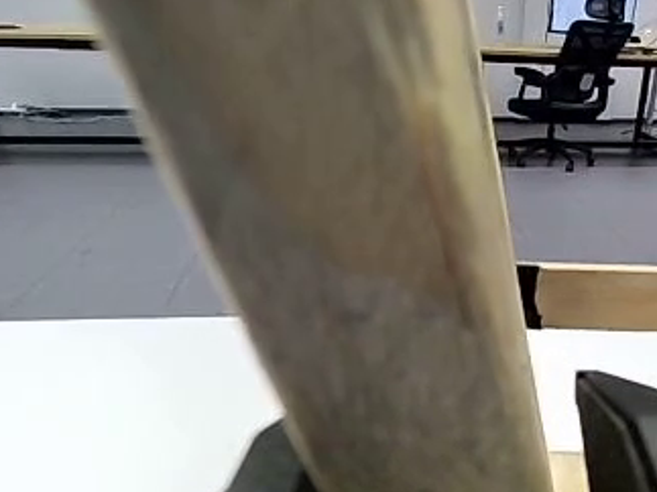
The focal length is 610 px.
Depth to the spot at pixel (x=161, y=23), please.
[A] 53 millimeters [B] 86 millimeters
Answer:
A
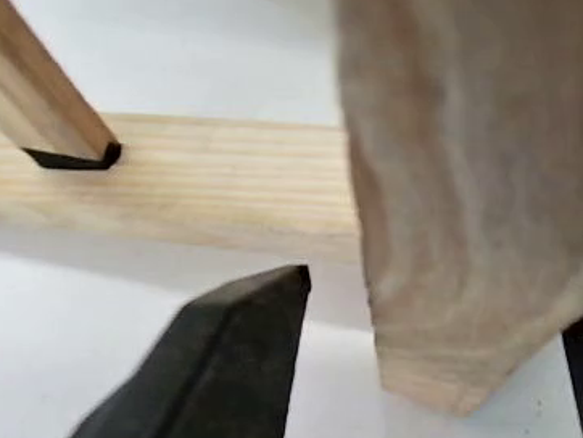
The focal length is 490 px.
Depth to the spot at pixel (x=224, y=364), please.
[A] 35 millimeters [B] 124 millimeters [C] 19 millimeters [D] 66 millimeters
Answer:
D
